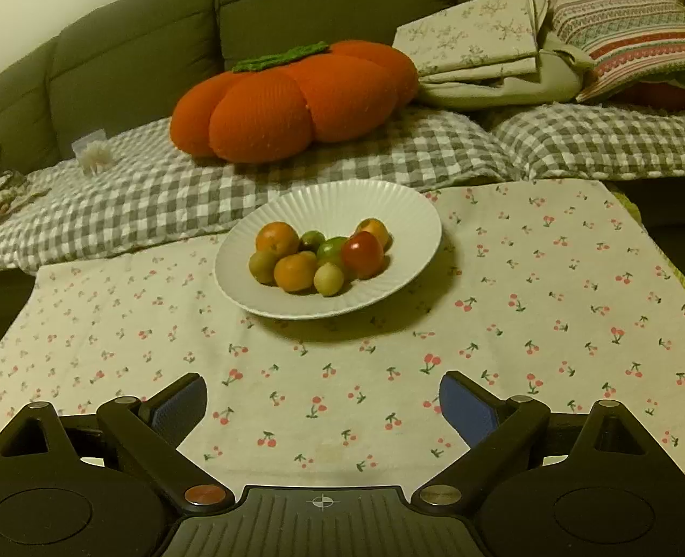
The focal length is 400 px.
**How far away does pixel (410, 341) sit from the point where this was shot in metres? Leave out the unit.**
0.299

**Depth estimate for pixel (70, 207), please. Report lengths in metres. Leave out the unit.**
0.521

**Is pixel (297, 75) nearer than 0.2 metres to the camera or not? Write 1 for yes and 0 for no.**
0

